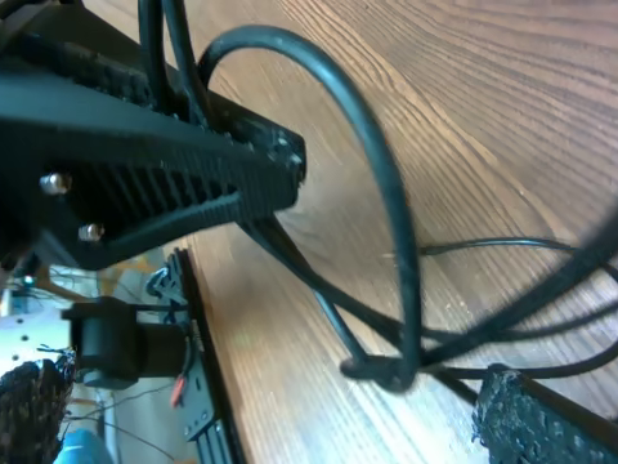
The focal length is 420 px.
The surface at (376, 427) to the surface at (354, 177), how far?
Approx. 8.7 inches.

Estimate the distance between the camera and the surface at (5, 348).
Approx. 14.0 inches.

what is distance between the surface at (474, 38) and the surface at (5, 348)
Approx. 19.1 inches.

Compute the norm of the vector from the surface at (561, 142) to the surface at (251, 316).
Approx. 13.2 inches.

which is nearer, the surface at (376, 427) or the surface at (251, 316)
The surface at (376, 427).

